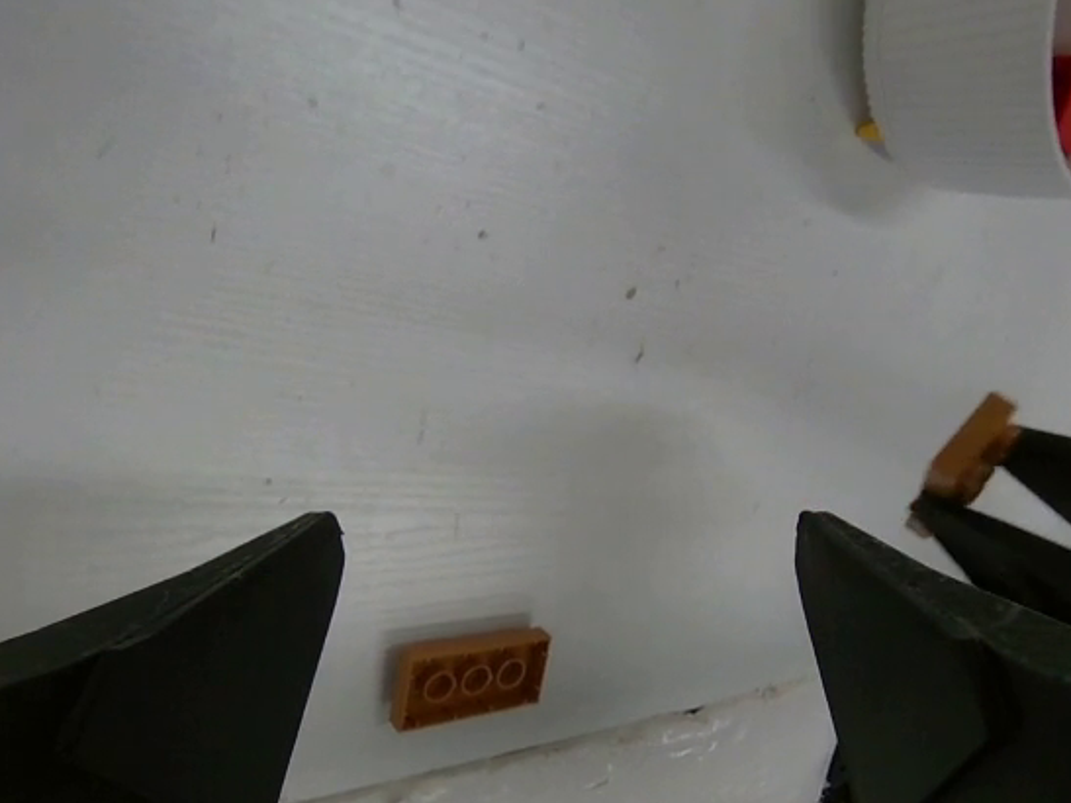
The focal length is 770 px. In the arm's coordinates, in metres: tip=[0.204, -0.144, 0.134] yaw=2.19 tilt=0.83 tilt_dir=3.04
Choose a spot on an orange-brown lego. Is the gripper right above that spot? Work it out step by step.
Orange-brown lego: at (459, 678)
Going straight down, the gripper lands at: (343, 400)
Offset right in the image ≈ 0.032 m
Offset up in the image ≈ -0.116 m
Image right, in the arm's axes = (cos(yaw), sin(yaw)) = (cos(2.19), sin(2.19)) = (-0.580, 0.814)
Image up, in the arm's axes = (-sin(yaw), cos(yaw)) = (-0.814, -0.580)
Move = offset right × image right + offset up × image up = 0.032 × (-0.580, 0.814) + (-0.116) × (-0.814, -0.580) = (0.076, 0.093) m
New position = tip + move = (0.204, -0.144) + (0.076, 0.093) = (0.280, -0.051) m
Distance to move = √(0.076² + 0.093²) = 0.120 m
Lined up (within 0.02 m)? 0.120 ≥ 0.02, so no
